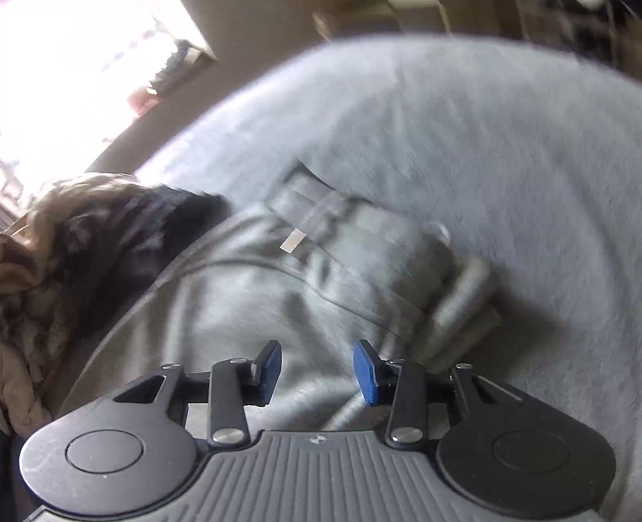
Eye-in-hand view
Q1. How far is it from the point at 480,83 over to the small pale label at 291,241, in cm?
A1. ~36.1 cm

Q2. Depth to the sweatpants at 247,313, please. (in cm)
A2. ~21.9 cm

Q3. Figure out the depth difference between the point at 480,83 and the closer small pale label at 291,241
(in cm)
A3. ~10.6 cm

